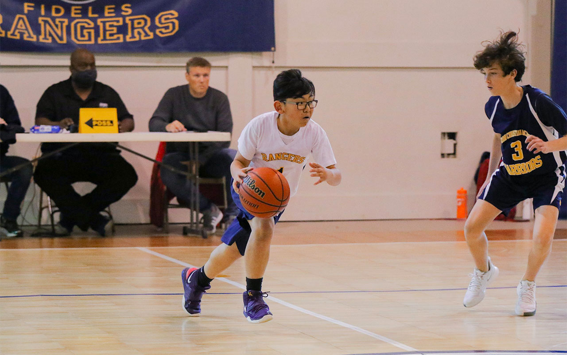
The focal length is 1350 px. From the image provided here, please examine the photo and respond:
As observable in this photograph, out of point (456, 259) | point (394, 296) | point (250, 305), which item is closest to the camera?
point (250, 305)

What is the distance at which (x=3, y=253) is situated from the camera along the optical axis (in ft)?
35.2

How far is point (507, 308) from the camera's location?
7.38 metres

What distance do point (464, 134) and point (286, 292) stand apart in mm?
8135

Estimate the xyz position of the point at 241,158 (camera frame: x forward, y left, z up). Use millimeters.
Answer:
(6691, 210, 96)

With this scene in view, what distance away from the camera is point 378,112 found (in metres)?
15.6

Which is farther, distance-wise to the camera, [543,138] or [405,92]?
[405,92]

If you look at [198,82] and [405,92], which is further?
[405,92]

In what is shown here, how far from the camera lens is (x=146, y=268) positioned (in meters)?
9.55

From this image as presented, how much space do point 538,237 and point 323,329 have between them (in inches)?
54.7

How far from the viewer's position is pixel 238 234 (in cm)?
656

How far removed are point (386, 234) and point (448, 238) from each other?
2.98 feet

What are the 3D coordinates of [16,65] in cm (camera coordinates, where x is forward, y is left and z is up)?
(1425, 282, 118)

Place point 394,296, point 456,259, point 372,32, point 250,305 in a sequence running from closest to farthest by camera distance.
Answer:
point 250,305 < point 394,296 < point 456,259 < point 372,32

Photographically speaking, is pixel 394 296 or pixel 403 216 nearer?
pixel 394 296

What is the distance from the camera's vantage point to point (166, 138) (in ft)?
39.3

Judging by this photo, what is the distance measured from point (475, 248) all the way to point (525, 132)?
730mm

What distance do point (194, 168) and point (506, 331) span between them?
6.77 metres

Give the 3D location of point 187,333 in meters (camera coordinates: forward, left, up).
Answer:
(6.21, 0.44, -0.72)

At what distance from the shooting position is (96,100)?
13055 mm

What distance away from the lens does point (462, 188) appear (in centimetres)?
1577

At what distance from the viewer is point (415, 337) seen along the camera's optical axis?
241 inches

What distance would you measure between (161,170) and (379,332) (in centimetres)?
708
